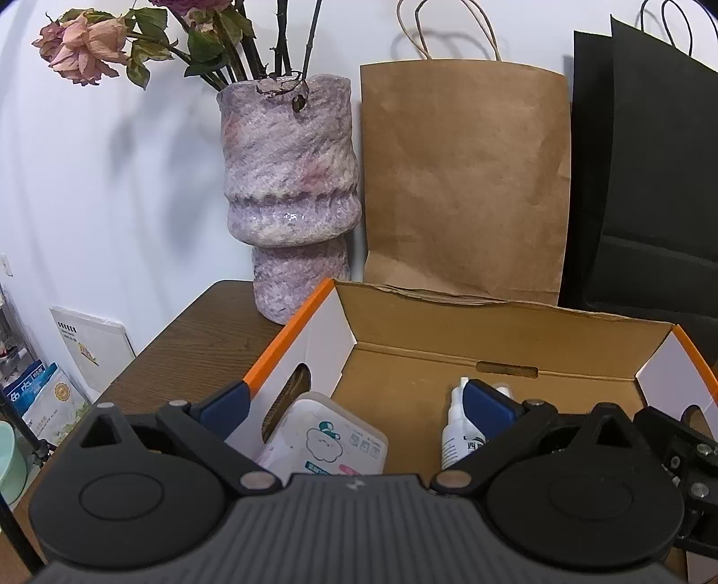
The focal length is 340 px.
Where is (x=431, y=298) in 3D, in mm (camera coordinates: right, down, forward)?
(61, -1, 268)

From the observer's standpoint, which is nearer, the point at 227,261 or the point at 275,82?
the point at 275,82

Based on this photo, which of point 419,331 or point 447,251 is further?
point 447,251

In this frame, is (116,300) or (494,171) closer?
(494,171)

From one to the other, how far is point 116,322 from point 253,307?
502mm

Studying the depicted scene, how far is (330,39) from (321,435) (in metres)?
0.383

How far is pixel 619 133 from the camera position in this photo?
0.607 ft

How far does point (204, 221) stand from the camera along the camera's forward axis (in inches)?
17.57

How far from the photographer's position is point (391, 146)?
30.1 centimetres

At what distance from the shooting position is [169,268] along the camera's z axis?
0.508 m

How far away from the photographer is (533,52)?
24.8cm

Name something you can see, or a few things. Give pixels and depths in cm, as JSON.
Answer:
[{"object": "brown table", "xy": [188, 346], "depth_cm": 32.3}]

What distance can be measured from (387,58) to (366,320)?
0.280 m

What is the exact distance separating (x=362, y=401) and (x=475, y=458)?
19.4 centimetres

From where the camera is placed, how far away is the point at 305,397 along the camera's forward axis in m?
0.181

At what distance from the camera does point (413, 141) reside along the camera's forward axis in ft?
0.947

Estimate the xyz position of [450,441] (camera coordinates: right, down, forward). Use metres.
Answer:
(0.057, 0.087, 0.188)

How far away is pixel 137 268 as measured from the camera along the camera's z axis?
20.81 inches
